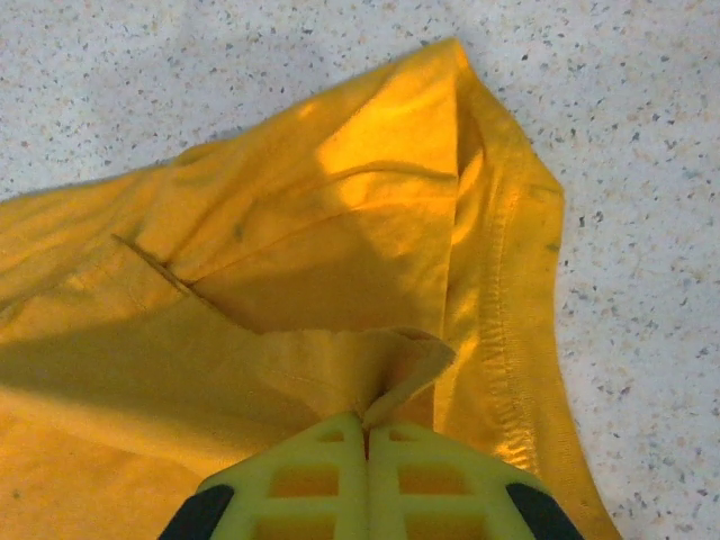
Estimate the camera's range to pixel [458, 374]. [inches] The camera is 6.4 inches from pixel [458, 374].
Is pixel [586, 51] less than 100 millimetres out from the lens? No
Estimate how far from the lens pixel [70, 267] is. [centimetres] Its depth is about 19.8 centimetres.
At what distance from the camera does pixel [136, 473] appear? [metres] Around 0.178 metres.
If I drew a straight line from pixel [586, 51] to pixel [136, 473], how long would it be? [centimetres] Roughly 25.6 centimetres.
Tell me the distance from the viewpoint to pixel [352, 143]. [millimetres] Close to 181 millimetres.
